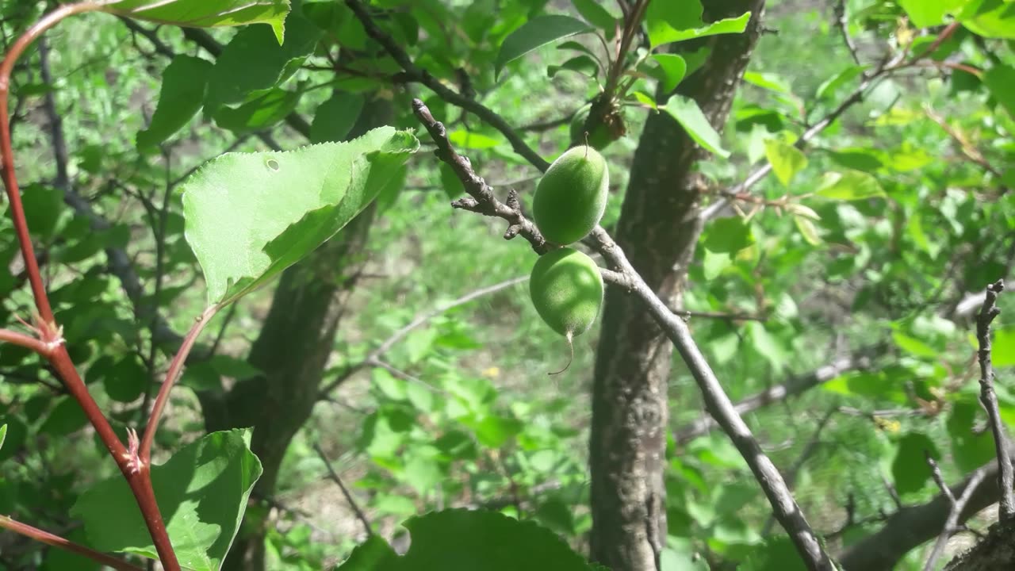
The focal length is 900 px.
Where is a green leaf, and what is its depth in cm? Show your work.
Location: (470, 546)
Edge pixels: (352, 552), (598, 568)
Size in pixels = sqrt((598 - 352)^2 + (568 - 552)^2) = 247 px
Actual size ≈ 6.4 cm
Depth = focal length * actual size / size in pixels = 900 * 6.4 / 247 = 23.3 cm
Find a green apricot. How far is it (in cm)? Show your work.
Location: (566, 293)
Edge pixels: (561, 248), (569, 365)
Size in pixels = sqrt((569 - 561)^2 + (365 - 248)^2) = 117 px
Actual size ≈ 3.3 cm
Depth = focal length * actual size / size in pixels = 900 * 3.3 / 117 = 25.4 cm
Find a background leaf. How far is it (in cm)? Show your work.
Location: (282, 205)
Edge pixels: (193, 249), (414, 137)
Size in pixels = sqrt((414 - 193)^2 + (249 - 137)^2) = 248 px
Actual size ≈ 6.5 cm
Depth = focal length * actual size / size in pixels = 900 * 6.5 / 248 = 23.6 cm
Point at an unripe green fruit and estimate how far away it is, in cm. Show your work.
Location: (572, 195)
Edge pixels: (552, 241), (591, 148)
Size in pixels = sqrt((591 - 552)^2 + (241 - 148)^2) = 101 px
Actual size ≈ 2.9 cm
Depth = focal length * actual size / size in pixels = 900 * 2.9 / 101 = 25.8 cm
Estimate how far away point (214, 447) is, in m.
0.253
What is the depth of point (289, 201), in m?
0.237
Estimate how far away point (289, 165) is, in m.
0.238
